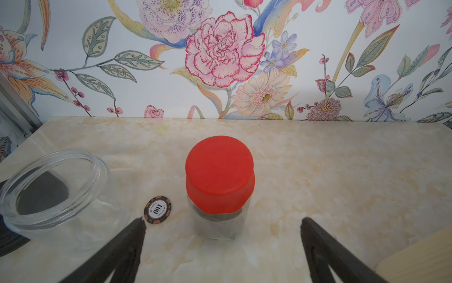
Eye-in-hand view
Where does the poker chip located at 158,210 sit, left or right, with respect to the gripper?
Left
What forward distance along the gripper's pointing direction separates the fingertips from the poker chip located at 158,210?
About 0.108 metres
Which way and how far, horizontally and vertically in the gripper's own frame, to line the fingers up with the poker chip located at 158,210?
Left: 0.101 metres / down: 0.114 metres
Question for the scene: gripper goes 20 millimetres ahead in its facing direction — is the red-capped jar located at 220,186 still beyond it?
Yes
